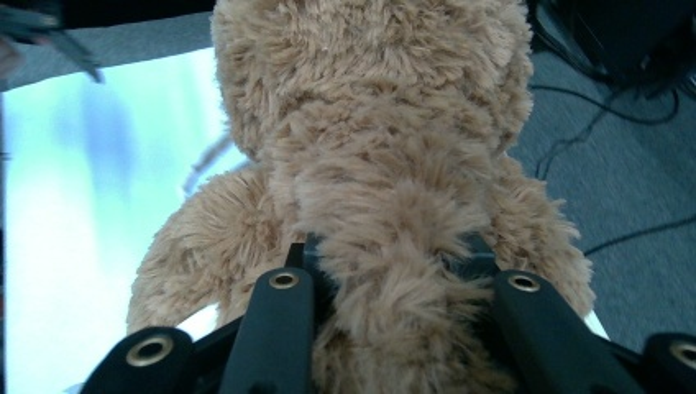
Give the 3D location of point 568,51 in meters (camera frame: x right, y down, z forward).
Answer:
(0.888, -0.583, 1.422)

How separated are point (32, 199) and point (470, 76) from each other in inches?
19.24

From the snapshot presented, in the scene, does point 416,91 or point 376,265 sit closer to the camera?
point 376,265

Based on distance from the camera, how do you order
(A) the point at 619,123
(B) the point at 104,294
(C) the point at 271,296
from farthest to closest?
(A) the point at 619,123
(B) the point at 104,294
(C) the point at 271,296

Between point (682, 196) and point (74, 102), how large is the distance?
1705 mm

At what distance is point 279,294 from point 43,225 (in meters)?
0.45

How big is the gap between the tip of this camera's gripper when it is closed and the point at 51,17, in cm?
33.2

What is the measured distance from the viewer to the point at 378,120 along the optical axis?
0.10 metres

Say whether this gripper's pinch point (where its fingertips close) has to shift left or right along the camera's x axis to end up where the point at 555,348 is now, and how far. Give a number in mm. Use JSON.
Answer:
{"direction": "right", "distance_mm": 24}

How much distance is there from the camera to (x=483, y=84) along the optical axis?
10.8cm

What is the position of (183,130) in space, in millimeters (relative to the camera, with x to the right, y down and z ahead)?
(-206, -83, 444)

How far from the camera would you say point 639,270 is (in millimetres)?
1122

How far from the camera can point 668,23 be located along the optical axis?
1.13 metres

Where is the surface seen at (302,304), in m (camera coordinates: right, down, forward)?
(-0.008, 0.020, 0.067)

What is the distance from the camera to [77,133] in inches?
16.98

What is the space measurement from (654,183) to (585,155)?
250mm

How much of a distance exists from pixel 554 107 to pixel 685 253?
0.64 m

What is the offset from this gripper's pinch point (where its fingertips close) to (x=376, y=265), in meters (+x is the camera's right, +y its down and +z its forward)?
(-0.002, 0.009, -0.033)

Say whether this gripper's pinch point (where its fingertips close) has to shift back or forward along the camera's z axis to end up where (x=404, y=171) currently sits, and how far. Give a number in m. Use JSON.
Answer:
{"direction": "back", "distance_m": 0.022}

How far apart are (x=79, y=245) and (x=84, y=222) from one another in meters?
0.03

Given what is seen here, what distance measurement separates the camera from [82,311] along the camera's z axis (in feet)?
1.18

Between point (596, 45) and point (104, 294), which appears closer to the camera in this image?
point (104, 294)

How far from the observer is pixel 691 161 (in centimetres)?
129.1

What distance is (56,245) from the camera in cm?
38.1

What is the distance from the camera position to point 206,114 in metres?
0.46

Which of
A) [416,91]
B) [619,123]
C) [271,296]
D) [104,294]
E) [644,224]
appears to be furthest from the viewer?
[619,123]

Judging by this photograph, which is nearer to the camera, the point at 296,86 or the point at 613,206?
the point at 296,86
